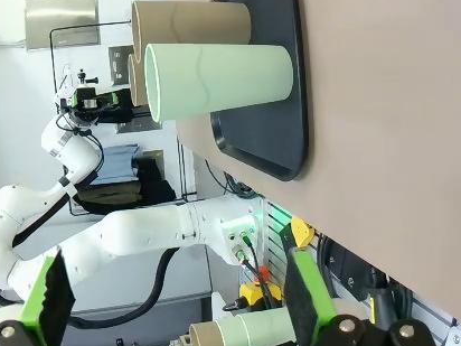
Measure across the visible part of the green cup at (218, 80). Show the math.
Real size ~ 7.2 cm
Edges: (218, 44), (218, 110)
Size in the image = 110 - 44 = 66 px
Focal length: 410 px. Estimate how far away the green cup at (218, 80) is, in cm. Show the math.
Depth = focal length * real size / size in the image = 410 * 7.2 / 66 = 44.7 cm
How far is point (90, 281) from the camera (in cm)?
430.8
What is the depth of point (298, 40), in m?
0.404
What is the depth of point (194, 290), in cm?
451.0
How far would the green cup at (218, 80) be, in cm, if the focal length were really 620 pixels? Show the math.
Depth = focal length * real size / size in the image = 620 * 7.2 / 66 = 67.6 cm
